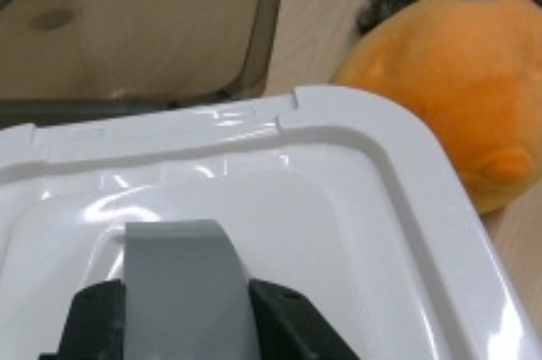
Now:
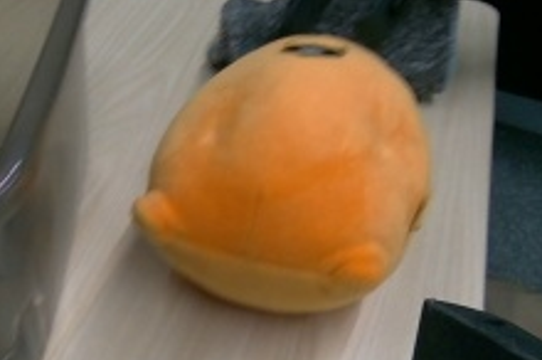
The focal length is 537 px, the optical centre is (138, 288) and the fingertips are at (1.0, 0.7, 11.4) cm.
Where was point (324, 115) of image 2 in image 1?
[482, 45]
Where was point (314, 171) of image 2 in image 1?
[470, 89]
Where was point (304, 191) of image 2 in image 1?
[461, 105]
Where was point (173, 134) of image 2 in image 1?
[344, 72]
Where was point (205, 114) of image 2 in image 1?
[373, 53]
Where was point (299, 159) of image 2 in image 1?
[458, 80]
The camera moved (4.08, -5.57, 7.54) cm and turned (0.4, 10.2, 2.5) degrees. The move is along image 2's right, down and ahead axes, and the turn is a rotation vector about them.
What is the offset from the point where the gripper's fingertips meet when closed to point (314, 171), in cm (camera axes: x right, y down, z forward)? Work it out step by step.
Same point in image 1: (470, 89)
Lens distortion: small
Corrected for the turn = (470, 89) rotated by (-0.4, -10.2, -2.5) degrees = (341, 99)
Disparity in y = 99 - 171 = -72 px
Pixels from centre = 99 - 288 = -189 px
Depth = (focal length * move down - pixels from centre * move ahead) / disparity = (537 * (-5.57) - (-189) * 7.54) / (-72) = (-2991.09 - (-1425.06)) / (-72) = -1566.03 / (-72) = 21.8 cm
Right of the camera = (x - centre x) * depth / focal length = (314 - 138) * 21.8 / 537 = 7.1 cm
Down from the camera = (y - centre y) * depth / focal length = (171 - 288) * 21.8 / 537 = -4.7 cm
Offset = (right, down, depth) - fingertips = (7.1, -4.7, 21.8) - (1.0, 0.7, 11.4) = (6.1, -5.4, 10.4) cm
Between the fingers? no
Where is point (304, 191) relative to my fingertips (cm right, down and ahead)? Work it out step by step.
Same point in image 1: (461, 105)
Lens distortion: small
Corrected for the turn = (461, 105) rotated by (-0.4, -10.2, -2.5) degrees = (335, 113)
Disparity in y = 113 - 191 = -78 px
Pixels from centre = 113 - 288 = -175 px
Depth = (focal length * move down - pixels from centre * move ahead) / disparity = (537 * (-5.57) - (-175) * 7.54) / (-78) = (-2991.09 - (-1319.5)) / (-78) = -1671.59 / (-78) = 21.4 cm
Right of the camera = (x - centre x) * depth / focal length = (304 - 138) * 21.4 / 537 = 6.6 cm
Down from the camera = (y - centre y) * depth / focal length = (191 - 288) * 21.4 / 537 = -3.9 cm
Offset = (right, down, depth) - fingertips = (6.6, -3.9, 21.4) - (1.0, 0.7, 11.4) = (5.6, -4.6, 10.0) cm
Between the fingers? no
